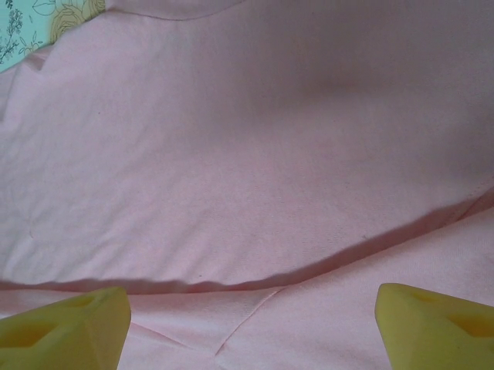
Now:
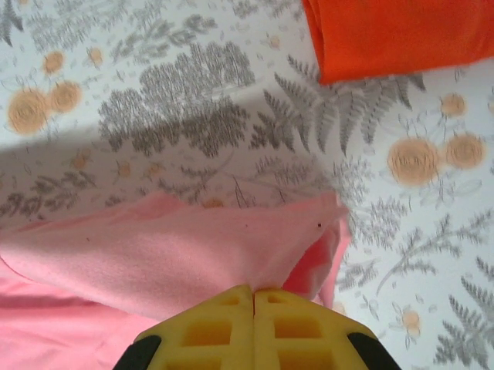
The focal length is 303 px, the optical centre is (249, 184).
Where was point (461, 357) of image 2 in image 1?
out of view
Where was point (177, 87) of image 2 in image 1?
out of view
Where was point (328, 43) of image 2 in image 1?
out of view
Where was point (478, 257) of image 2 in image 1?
out of view
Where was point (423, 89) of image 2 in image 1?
out of view
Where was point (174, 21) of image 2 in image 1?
out of view
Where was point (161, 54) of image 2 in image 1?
out of view
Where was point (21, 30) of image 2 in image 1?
out of view
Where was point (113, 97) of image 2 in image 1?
out of view
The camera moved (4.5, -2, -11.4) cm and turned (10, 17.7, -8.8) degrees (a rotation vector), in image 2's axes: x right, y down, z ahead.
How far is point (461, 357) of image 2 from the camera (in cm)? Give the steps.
Match in image 1: out of view, so can't triangulate
Depth ≈ 23.5 cm
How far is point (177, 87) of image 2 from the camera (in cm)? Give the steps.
Match in image 1: out of view, so can't triangulate
Depth ≈ 27.9 cm
